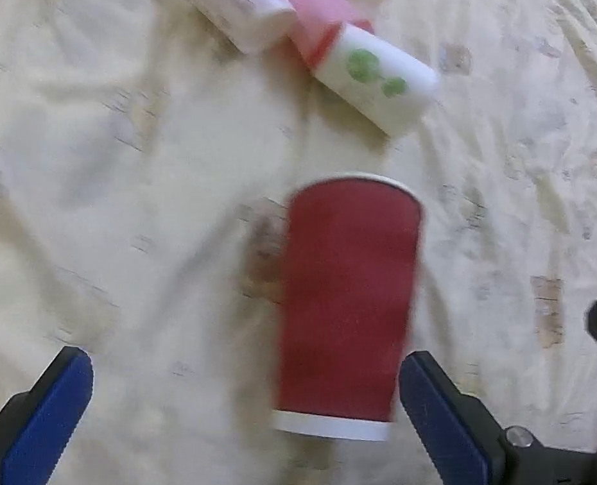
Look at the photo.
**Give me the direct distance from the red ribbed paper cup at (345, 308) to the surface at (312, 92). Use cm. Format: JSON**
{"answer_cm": 18.9}

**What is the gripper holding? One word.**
Nothing

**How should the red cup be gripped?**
Gently, to avoid crushing it

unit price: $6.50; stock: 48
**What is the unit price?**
$6.50

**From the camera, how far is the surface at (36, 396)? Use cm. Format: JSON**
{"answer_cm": 7.5}

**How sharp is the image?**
Somewhat blurry

